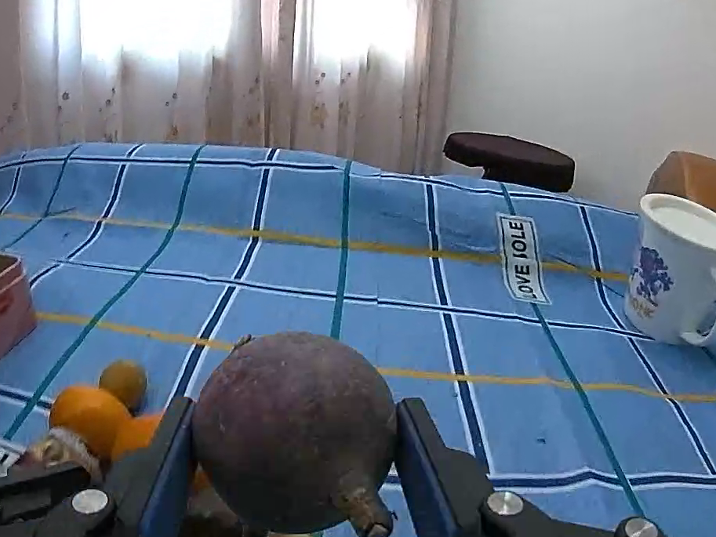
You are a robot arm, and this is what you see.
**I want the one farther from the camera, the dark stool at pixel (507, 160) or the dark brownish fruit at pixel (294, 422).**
The dark stool.

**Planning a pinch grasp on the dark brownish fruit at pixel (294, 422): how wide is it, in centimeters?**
4.4 cm.

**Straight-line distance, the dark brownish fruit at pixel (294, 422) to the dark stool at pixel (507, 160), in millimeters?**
1989 mm.

